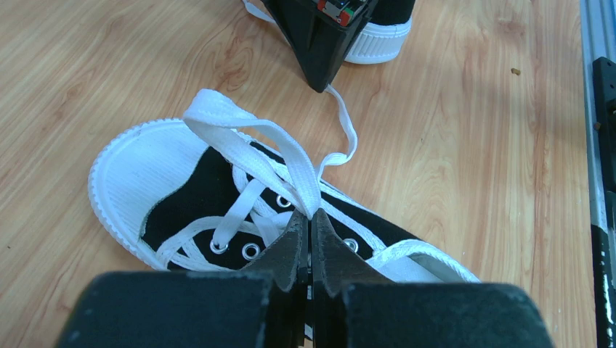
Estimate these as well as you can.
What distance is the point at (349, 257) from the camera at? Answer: 9.1 centimetres
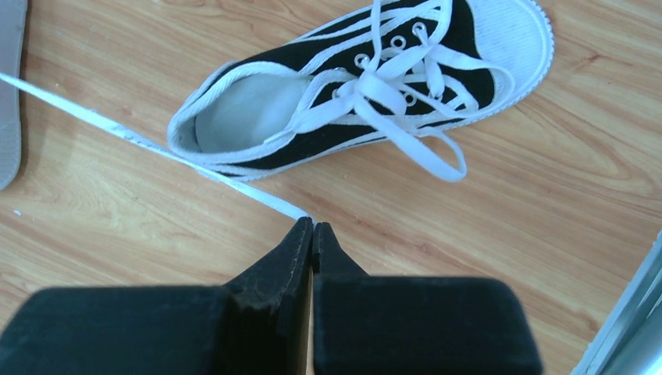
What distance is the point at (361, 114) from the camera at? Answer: 16.8 centimetres
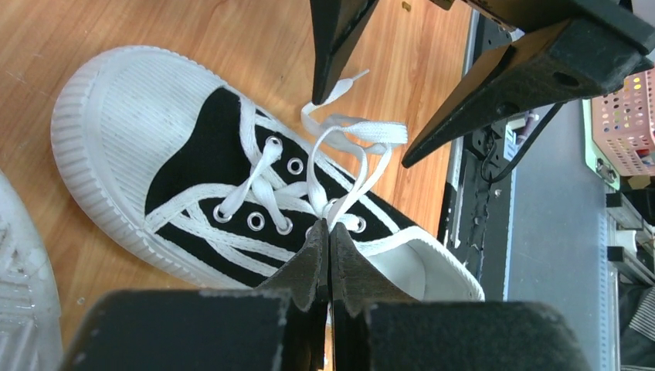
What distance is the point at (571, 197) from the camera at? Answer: 55.0 centimetres
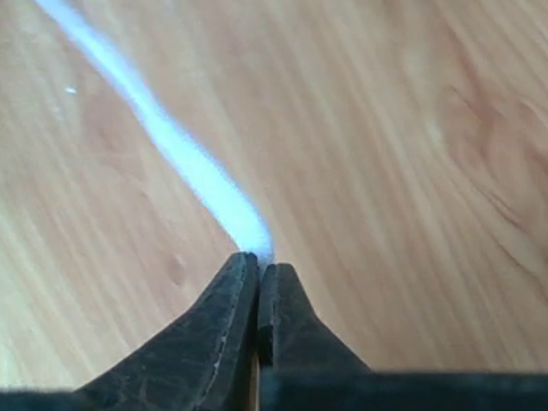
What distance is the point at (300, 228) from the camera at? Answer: 20.6 centimetres
